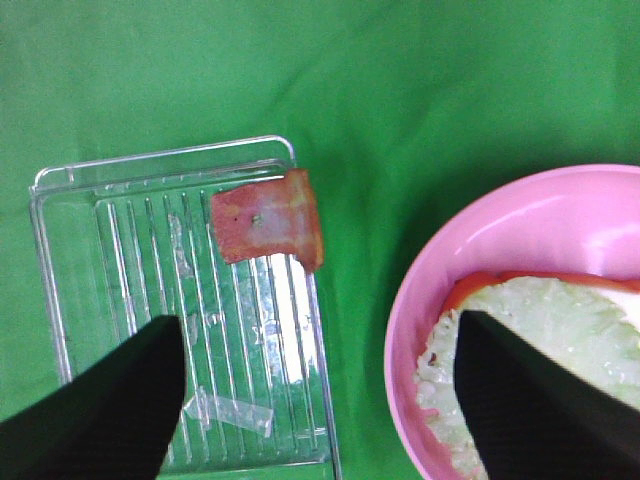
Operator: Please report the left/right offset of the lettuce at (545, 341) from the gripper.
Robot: right 5 inches
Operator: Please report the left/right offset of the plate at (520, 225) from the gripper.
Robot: right 4 inches
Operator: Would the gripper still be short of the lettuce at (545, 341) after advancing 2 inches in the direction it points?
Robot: yes
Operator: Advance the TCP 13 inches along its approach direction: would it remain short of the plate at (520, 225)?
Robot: no
